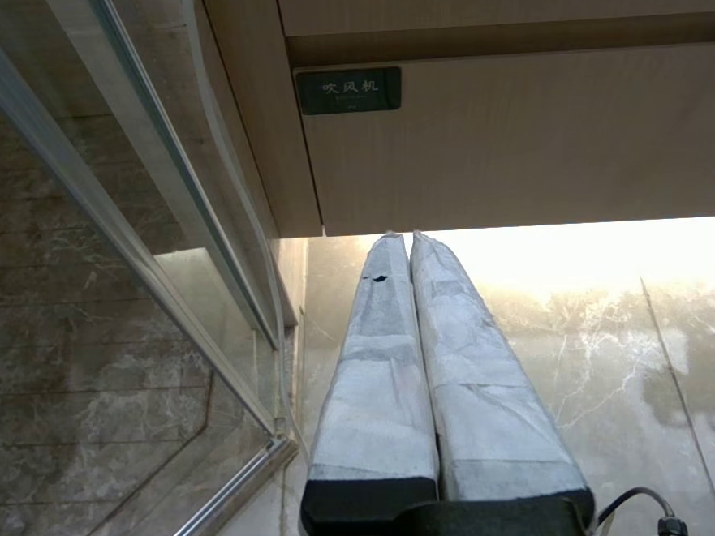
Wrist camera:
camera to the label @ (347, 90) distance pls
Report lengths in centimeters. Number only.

50.7

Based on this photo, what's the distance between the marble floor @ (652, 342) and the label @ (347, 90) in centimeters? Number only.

63.1

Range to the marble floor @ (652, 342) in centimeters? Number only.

81.7

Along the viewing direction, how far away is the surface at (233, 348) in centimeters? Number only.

55.8

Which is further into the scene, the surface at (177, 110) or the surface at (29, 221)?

surface at (29, 221)

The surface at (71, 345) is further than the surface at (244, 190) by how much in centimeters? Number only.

26.4

